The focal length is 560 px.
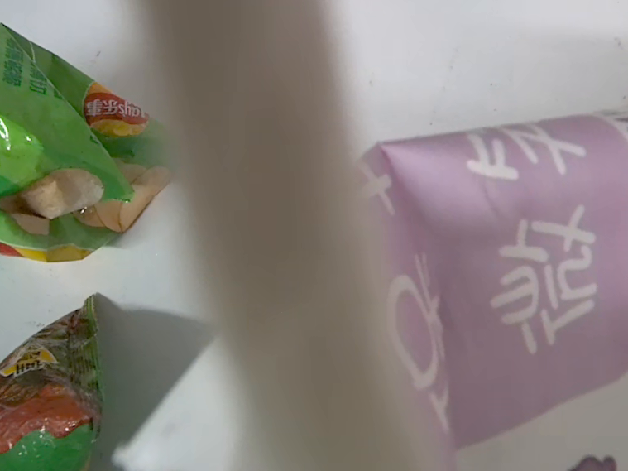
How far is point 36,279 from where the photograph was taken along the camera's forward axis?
405 millimetres

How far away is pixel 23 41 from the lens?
35.7 centimetres

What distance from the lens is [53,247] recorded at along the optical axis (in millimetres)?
349

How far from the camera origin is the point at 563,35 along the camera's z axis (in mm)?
351

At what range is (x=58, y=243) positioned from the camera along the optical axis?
13.82 inches

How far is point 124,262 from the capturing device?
390 millimetres

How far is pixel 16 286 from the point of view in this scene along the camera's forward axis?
0.408m

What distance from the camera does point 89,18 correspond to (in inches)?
19.66

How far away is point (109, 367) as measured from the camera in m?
0.362
